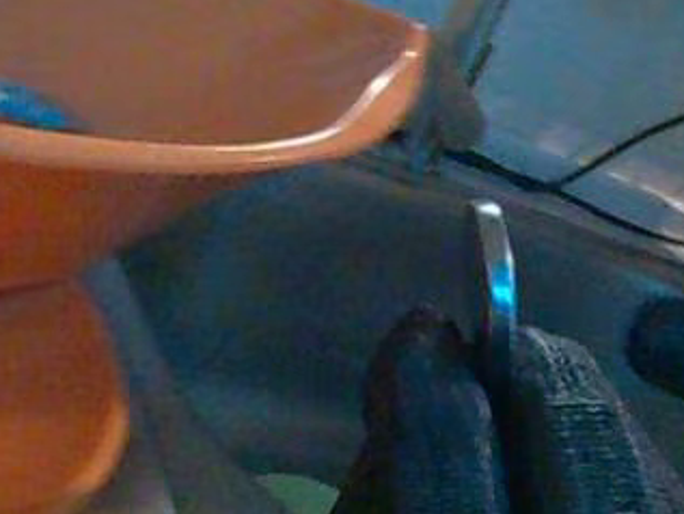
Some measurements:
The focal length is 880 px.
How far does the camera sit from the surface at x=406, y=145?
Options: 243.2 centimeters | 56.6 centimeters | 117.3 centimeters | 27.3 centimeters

56.6 centimeters

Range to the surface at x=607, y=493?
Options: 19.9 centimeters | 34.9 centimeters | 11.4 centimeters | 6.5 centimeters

6.5 centimeters

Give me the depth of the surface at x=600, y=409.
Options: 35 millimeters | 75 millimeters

75 millimeters

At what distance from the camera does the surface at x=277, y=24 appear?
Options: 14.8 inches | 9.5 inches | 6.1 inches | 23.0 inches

9.5 inches

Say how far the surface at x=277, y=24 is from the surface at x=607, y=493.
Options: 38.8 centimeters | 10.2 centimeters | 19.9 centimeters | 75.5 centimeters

19.9 centimeters

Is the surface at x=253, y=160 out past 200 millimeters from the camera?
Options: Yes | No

No

